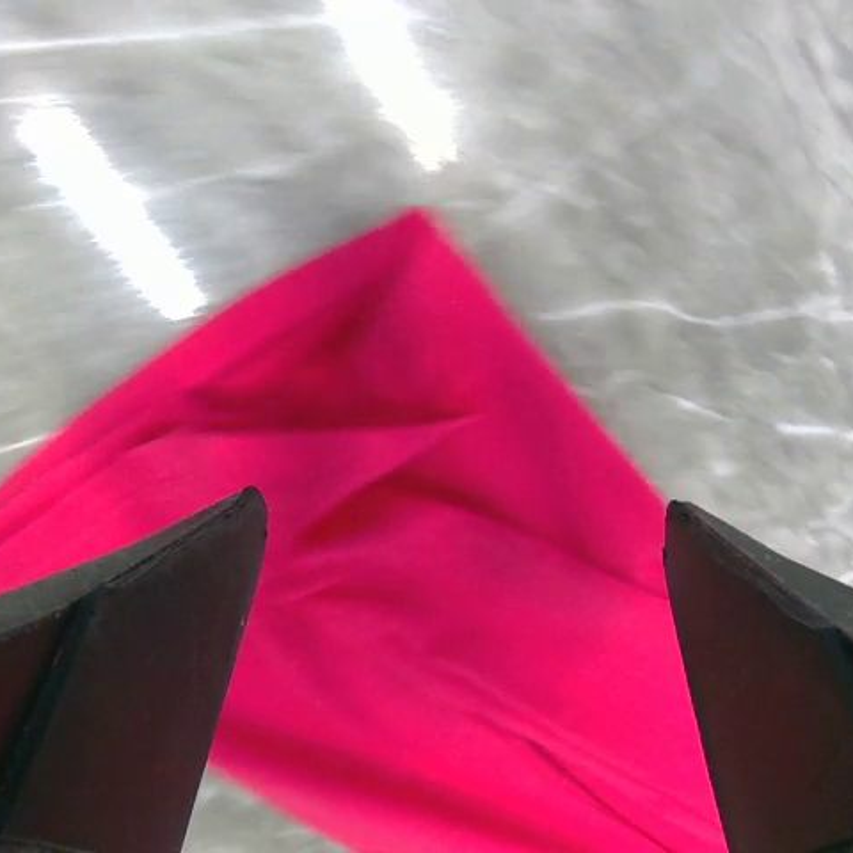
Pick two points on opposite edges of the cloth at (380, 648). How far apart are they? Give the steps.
Actual size: about 19.3 cm
Opposite edges: (227, 774), (621, 453)
Apparent size = sqrt((621 - 227)^2 + (774 - 453)^2) = 508 px
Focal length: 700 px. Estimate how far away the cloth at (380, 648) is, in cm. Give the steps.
Depth = focal length * actual size / apparent size = 700 * 19.3 / 508 = 26.6 cm
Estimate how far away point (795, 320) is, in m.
0.242
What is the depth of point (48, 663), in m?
0.078
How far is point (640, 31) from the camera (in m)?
0.199
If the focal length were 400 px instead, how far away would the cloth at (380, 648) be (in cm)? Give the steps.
Depth = focal length * actual size / apparent size = 400 * 19.3 / 508 = 15.2 cm
